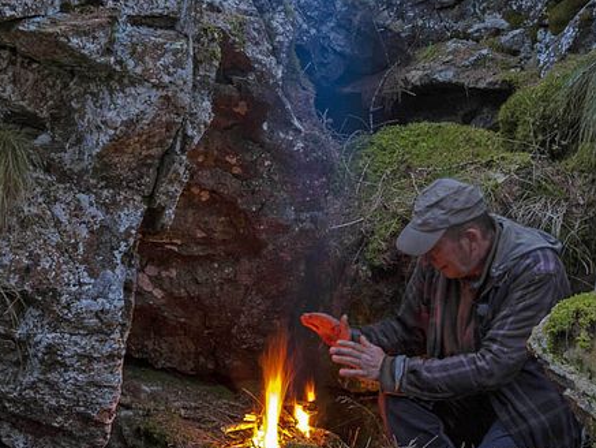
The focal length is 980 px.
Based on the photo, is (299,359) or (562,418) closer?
(562,418)

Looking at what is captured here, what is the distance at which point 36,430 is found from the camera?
421 centimetres

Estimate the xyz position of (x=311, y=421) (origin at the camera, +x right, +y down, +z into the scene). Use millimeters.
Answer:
(61, 1105, 5674)

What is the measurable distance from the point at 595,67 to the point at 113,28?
3.00m

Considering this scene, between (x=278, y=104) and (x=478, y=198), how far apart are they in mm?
1443

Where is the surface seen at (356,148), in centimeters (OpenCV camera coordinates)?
(34, -46, 604)

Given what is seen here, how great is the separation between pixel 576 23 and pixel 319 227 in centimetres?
206

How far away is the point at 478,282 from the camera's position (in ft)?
15.4

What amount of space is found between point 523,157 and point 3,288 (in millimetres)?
3025

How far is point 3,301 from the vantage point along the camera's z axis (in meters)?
4.06

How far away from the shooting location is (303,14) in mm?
6244

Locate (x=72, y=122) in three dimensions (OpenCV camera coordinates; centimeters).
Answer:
(-95, -43, 405)

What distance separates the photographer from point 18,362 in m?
4.12

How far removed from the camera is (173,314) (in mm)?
5463

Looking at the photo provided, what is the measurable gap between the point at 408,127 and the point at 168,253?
176 centimetres

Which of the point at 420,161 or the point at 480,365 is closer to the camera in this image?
the point at 480,365

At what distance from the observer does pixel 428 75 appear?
6347 mm

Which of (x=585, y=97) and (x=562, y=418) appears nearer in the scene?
(x=562, y=418)

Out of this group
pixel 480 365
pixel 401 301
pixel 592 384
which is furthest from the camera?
pixel 401 301

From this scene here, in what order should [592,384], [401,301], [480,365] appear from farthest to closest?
[401,301] → [480,365] → [592,384]

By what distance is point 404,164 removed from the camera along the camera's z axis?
5.86 m

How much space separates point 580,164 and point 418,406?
1736 millimetres

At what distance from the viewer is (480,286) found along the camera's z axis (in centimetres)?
469
